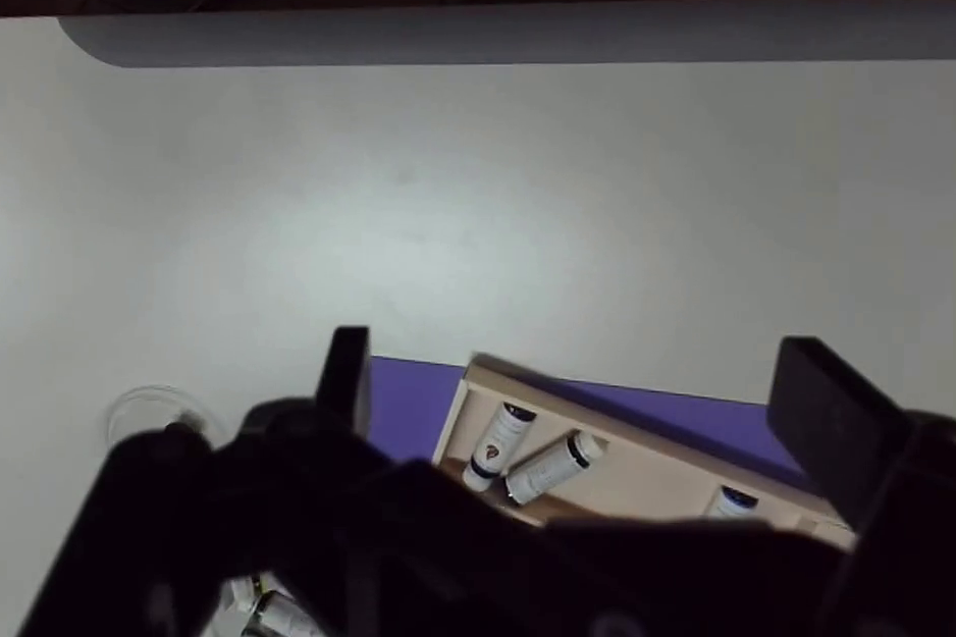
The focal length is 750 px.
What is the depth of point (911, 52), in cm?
41.4
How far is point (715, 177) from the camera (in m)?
0.457
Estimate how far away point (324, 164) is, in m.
0.508
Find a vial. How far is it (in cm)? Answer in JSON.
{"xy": [565, 460], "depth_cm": 51.5}
